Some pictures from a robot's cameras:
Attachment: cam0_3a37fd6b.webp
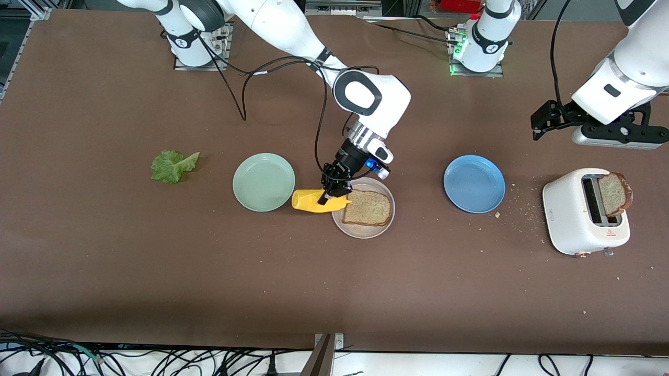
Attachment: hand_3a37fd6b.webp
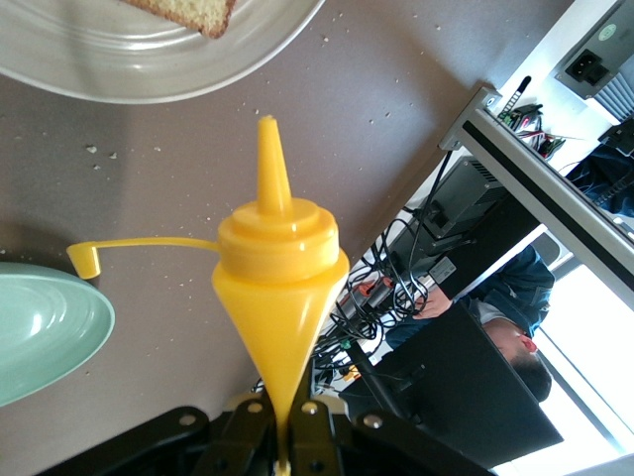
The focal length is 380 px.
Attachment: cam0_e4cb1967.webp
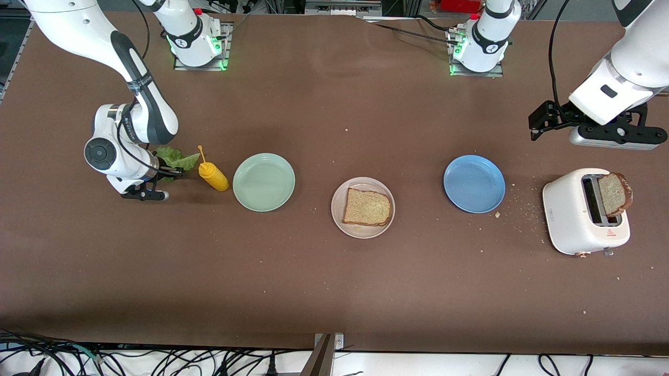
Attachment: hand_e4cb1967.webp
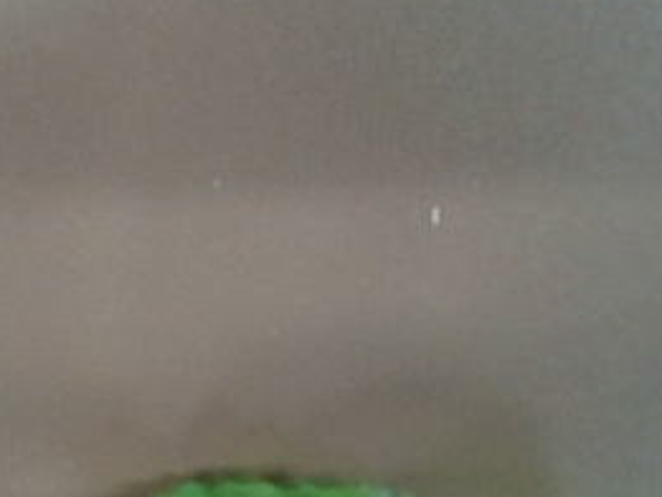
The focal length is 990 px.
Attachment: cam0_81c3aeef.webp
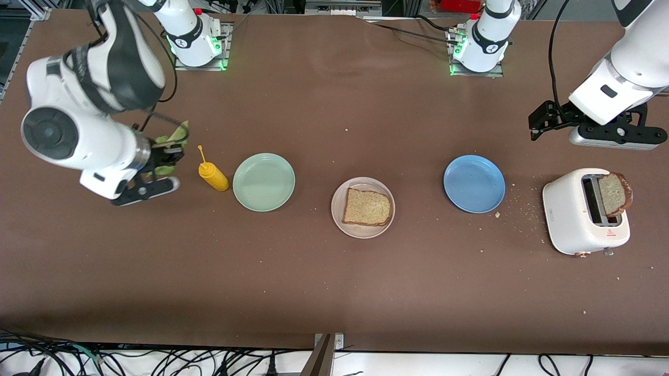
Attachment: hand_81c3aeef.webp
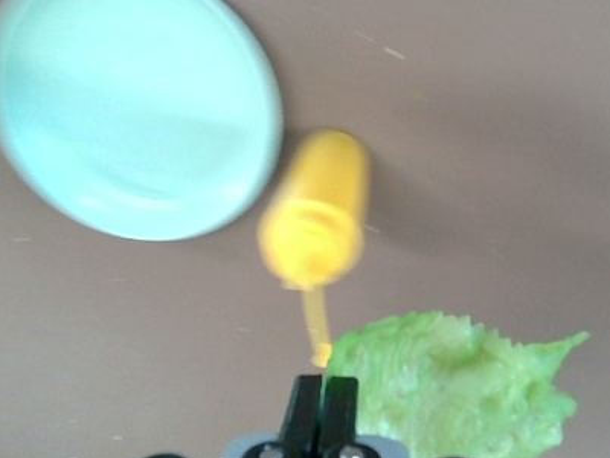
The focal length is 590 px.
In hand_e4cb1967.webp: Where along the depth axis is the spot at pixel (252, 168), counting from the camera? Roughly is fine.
The spot at pixel (252, 168) appears at a camera distance of 14 centimeters.
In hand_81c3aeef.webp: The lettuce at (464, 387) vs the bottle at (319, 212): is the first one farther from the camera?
No
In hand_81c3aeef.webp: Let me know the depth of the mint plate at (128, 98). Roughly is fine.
The mint plate at (128, 98) appears at a camera distance of 43 centimeters.
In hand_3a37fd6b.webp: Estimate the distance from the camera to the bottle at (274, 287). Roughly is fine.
The image puts the bottle at (274, 287) at a depth of 12 centimeters.
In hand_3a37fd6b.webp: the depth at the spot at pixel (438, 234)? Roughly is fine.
In camera coordinates, the spot at pixel (438, 234) has a depth of 60 centimeters.
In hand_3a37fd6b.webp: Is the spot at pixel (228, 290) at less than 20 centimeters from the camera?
Yes
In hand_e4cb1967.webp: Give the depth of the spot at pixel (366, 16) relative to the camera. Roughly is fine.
Seen from the camera, the spot at pixel (366, 16) lies at a depth of 14 centimeters.
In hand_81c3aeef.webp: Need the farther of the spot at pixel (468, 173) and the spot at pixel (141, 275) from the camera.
Seen from the camera, of the spot at pixel (468, 173) and the spot at pixel (141, 275) the further one is the spot at pixel (141, 275).
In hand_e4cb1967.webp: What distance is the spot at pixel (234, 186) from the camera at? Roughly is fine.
The depth of the spot at pixel (234, 186) is 14 centimeters.
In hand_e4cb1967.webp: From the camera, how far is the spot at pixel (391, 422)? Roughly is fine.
The distance between the lens and the spot at pixel (391, 422) is 16 centimeters.
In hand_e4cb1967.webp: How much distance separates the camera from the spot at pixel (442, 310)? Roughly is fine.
The distance between the lens and the spot at pixel (442, 310) is 16 centimeters.
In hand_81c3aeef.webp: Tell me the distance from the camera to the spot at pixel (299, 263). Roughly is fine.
The image puts the spot at pixel (299, 263) at a depth of 31 centimeters.
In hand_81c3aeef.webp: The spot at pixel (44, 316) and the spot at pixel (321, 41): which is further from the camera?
Between the spot at pixel (44, 316) and the spot at pixel (321, 41), the greater distance from the camera belongs to the spot at pixel (44, 316).
